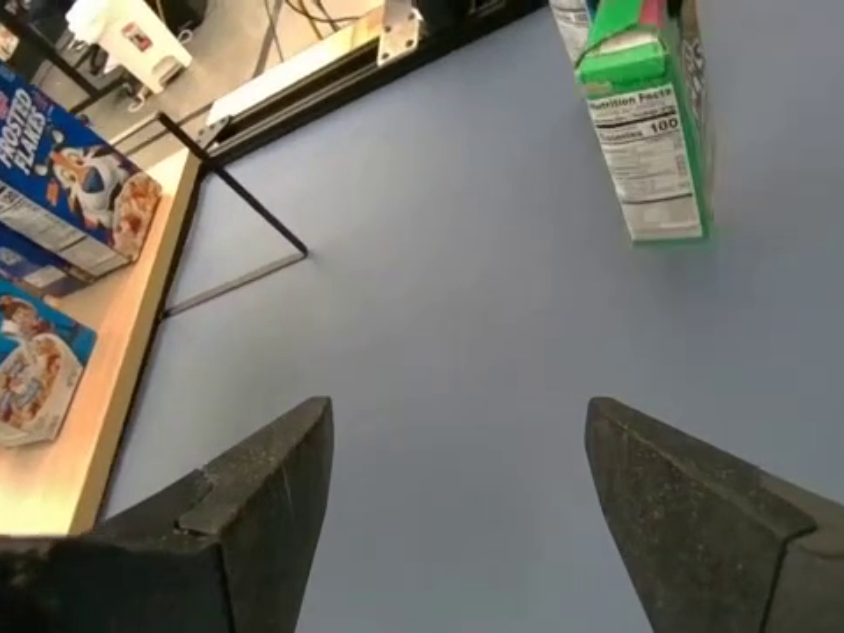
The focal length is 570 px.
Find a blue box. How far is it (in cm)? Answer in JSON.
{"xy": [14, 157], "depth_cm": 32.4}
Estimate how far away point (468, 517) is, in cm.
32.8
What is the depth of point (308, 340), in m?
0.48
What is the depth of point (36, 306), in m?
0.32
